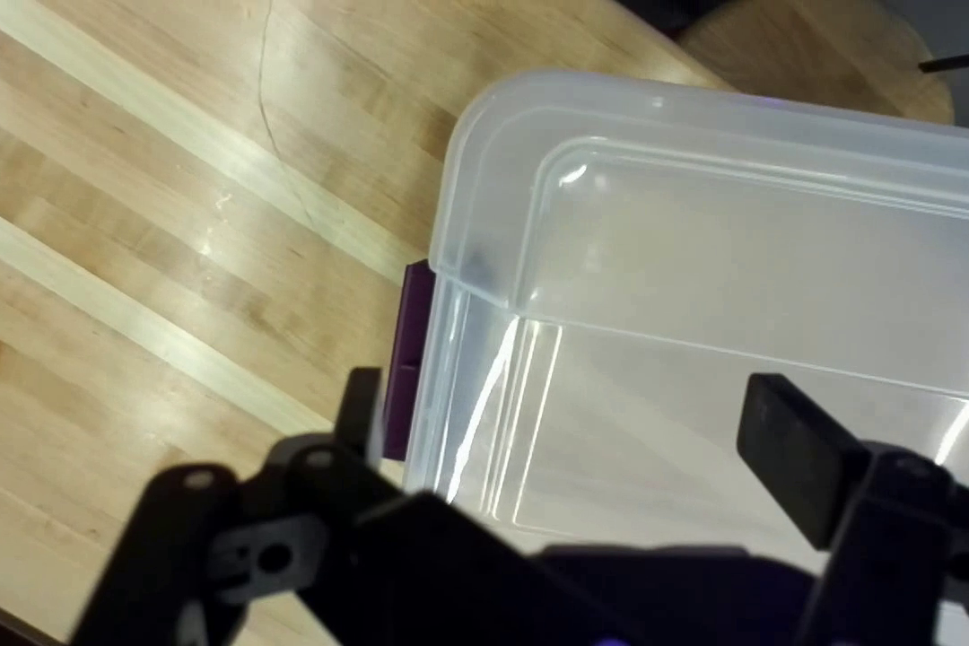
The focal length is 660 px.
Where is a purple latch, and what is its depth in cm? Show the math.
Location: (402, 378)
Edges: (391, 457), (422, 261)
Span in the image = √((422 − 391)² + (457 − 261)²) = 198 px
Physical span ≈ 9.1 cm
Depth = focal length × physical span / span in the image = 660 × 9.1 / 198 = 30.3 cm
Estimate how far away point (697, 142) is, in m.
0.230
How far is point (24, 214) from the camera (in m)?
0.421
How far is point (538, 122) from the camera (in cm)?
23.1
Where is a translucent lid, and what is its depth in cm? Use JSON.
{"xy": [697, 239], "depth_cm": 24.3}
